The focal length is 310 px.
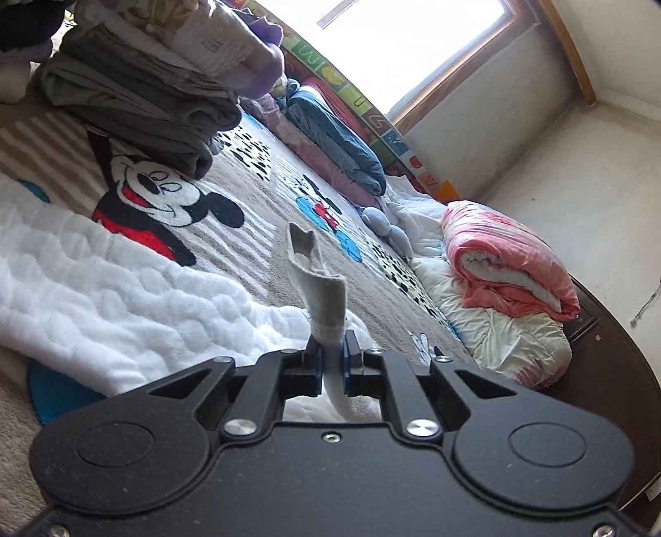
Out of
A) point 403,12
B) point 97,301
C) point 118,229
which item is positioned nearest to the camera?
point 97,301

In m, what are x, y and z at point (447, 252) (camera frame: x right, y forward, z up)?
(0.411, 1.043, 0.046)

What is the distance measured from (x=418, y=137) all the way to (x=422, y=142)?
40 millimetres

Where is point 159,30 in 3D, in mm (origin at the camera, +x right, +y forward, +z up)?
(-148, 173, 202)

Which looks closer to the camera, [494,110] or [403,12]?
[403,12]

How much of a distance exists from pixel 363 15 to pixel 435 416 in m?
1.937

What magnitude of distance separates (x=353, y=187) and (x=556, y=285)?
2.949ft

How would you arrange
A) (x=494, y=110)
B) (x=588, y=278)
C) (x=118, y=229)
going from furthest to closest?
(x=494, y=110)
(x=588, y=278)
(x=118, y=229)

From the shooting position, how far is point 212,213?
0.304 m

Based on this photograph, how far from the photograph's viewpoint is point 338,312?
11.5 cm

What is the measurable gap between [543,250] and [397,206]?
0.664 metres

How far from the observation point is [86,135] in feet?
0.686

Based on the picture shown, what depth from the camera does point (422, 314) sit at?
28.31 inches

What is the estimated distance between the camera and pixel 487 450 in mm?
48

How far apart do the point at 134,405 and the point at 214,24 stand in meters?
0.288

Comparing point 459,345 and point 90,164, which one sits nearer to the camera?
point 90,164

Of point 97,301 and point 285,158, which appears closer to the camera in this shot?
point 97,301

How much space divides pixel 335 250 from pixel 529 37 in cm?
215.7

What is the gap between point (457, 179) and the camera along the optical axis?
6.122 ft

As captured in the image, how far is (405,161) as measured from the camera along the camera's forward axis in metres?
1.706

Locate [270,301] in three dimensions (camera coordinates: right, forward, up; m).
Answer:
(-0.057, 0.279, -0.033)

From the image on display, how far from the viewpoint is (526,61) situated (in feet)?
4.647

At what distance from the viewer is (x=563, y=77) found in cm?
147.6
